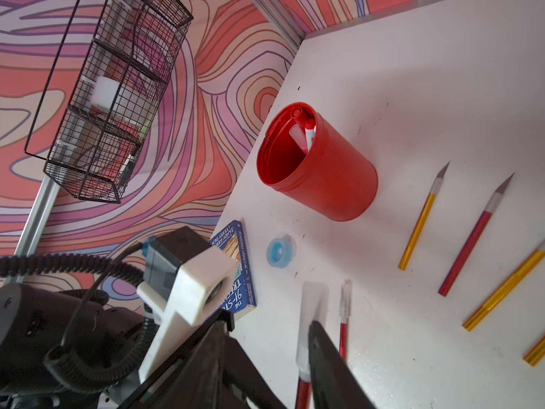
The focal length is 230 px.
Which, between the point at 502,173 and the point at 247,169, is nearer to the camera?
the point at 502,173

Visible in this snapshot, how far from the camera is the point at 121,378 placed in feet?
0.47

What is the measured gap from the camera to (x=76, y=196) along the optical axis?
1.233ft

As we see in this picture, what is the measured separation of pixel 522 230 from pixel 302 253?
10.60 inches

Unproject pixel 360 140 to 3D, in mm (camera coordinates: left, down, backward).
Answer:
(-150, -102, -394)

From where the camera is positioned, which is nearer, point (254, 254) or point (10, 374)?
point (10, 374)

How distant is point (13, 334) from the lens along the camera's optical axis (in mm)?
130

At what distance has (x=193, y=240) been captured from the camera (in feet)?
0.47

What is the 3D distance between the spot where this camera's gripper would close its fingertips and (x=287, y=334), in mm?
325

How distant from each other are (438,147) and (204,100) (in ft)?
1.74

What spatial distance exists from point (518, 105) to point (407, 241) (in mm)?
181

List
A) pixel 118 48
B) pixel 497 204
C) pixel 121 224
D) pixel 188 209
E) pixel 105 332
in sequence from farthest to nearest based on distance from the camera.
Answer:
pixel 188 209, pixel 121 224, pixel 118 48, pixel 497 204, pixel 105 332

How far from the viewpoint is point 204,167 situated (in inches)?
25.72

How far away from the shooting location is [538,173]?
0.23m

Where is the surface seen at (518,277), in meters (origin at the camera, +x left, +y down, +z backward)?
(-0.228, 0.063, -0.218)

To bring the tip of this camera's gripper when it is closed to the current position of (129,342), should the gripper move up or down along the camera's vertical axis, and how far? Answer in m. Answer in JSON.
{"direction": "down", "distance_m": 0.051}

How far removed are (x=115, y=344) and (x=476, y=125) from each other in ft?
1.41

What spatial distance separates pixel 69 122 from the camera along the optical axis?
44.3cm

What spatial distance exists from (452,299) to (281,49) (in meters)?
0.68

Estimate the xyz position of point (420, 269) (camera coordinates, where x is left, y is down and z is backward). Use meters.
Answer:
(-0.176, 0.072, -0.278)

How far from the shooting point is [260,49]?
63.4cm

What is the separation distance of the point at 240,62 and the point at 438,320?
0.66 m

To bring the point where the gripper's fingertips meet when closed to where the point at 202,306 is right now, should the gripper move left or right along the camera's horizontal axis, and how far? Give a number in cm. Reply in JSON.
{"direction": "left", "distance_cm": 3.6}

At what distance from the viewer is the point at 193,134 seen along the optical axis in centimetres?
61.4

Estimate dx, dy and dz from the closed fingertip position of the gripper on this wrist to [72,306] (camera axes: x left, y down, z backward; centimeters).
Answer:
(14.1, 1.7, -6.4)

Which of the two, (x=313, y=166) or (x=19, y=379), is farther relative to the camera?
(x=313, y=166)

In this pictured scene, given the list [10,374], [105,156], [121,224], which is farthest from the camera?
[121,224]
